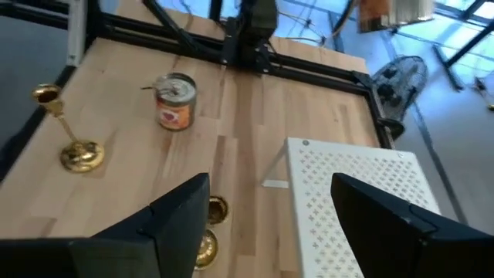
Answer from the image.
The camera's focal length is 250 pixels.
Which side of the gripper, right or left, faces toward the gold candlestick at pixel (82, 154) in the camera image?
left

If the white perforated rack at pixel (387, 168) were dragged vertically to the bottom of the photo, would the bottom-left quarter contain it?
no

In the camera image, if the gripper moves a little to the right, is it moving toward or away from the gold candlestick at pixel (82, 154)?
away from

